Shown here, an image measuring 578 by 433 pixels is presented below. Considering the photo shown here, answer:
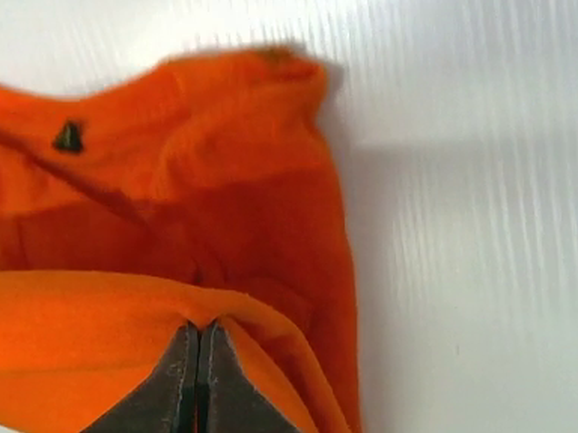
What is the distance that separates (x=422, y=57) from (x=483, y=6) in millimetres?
23

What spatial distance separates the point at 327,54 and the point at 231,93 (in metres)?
0.039

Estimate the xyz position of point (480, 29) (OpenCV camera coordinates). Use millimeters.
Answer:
(60, -58, 196)

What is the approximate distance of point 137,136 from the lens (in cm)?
25.2

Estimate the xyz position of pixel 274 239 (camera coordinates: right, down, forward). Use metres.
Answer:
(-0.006, 0.010, 0.240)

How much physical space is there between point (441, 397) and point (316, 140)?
4.77 inches

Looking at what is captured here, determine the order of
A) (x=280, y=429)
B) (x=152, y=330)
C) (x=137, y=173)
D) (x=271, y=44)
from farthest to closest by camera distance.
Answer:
(x=137, y=173) → (x=271, y=44) → (x=152, y=330) → (x=280, y=429)

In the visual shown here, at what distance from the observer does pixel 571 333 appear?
222 mm

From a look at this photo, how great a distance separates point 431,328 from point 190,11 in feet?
0.514

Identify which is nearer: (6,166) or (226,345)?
(226,345)

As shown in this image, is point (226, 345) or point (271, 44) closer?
point (226, 345)

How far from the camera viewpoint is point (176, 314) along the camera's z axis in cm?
15.8

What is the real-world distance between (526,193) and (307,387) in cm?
9.9

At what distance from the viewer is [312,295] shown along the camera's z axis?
0.805 feet

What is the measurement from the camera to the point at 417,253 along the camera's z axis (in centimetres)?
23.2

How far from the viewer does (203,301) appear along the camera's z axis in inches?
6.02

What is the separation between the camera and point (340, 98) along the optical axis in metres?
0.221

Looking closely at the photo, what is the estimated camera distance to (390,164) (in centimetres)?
22.3

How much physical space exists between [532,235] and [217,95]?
12.5 cm

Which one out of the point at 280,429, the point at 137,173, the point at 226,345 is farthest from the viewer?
the point at 137,173

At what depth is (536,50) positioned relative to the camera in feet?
0.634

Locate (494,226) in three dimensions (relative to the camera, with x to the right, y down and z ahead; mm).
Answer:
(72, 4, 218)
